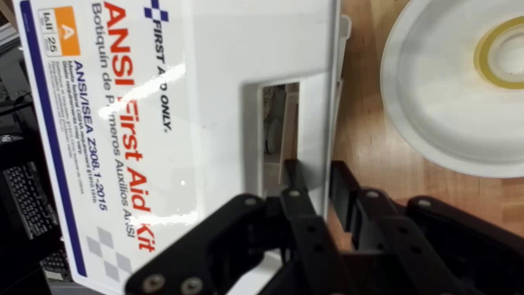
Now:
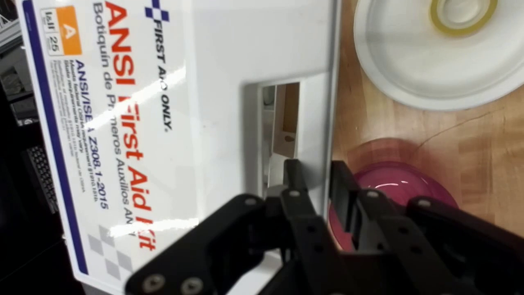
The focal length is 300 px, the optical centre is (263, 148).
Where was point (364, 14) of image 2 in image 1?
[395, 55]
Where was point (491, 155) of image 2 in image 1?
out of view
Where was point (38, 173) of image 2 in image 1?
[14, 194]
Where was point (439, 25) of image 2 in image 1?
[491, 74]
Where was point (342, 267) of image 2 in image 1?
on the gripper
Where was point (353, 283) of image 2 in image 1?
on the gripper
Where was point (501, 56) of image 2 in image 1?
out of view
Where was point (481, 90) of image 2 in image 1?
out of view
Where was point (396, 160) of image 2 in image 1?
hidden
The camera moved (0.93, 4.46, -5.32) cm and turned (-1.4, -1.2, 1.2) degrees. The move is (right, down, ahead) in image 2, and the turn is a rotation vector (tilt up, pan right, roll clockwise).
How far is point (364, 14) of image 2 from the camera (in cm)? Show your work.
Match in image 1: (395, 55)
Lens distortion: small
Without the rotation = (395, 55) rotated by (1.4, 1.2, -1.2) degrees = (402, 43)
Parallax in x = 402 − 364 = 38 px
Pixels from centre = 402 − 263 = 139 px
Depth = (focal length × move right − pixels from centre × move ahead) ÷ parallax = (300 × 0.93 − 139 × (-5.32)) ÷ 38 = (279 − (-739.48)) ÷ 38 = 1018.48 ÷ 38 = 26.8 cm
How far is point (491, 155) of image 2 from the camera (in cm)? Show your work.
Match in image 1: out of view, so can't triangulate
Depth ≈ 28.8 cm
